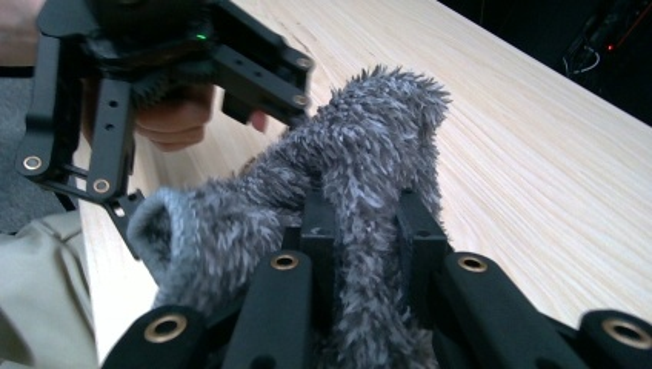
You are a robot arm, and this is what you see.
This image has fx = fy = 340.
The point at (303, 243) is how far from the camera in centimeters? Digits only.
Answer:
7
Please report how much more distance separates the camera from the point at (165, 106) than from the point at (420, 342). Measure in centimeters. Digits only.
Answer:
9
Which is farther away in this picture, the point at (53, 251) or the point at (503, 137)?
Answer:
point at (503, 137)
